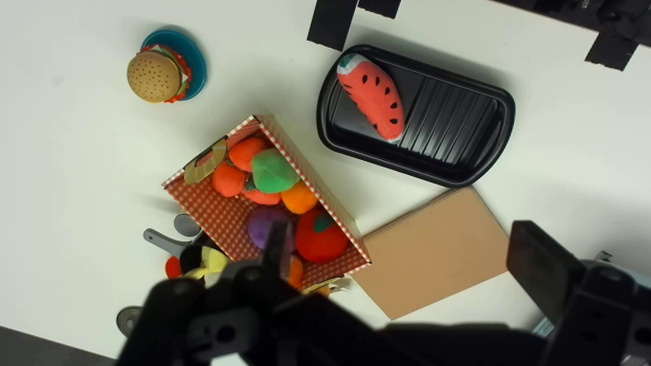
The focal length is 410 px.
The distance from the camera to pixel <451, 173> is 58.9 cm.
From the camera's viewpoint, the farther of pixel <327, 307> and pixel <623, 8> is pixel <623, 8>.
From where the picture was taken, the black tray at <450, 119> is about 56.1 cm away.
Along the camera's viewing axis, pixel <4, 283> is 85.2 cm out.
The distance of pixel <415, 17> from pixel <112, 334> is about 88.4 cm.
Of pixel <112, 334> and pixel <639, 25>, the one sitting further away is pixel <112, 334>.
